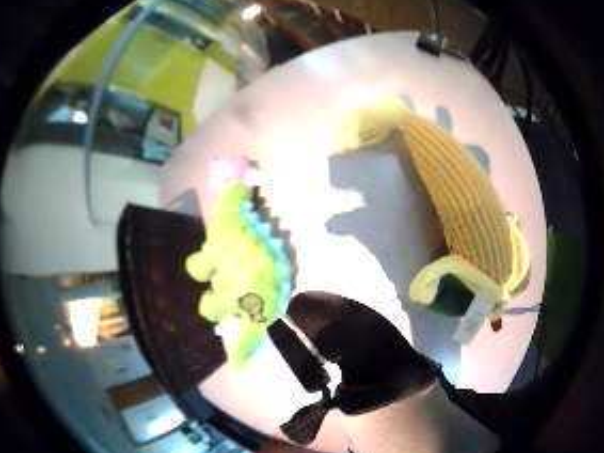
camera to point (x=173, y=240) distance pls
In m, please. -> 0.207 meters
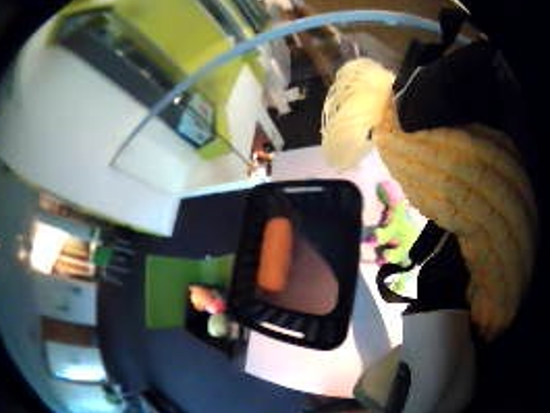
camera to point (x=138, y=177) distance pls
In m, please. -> 1.373 meters
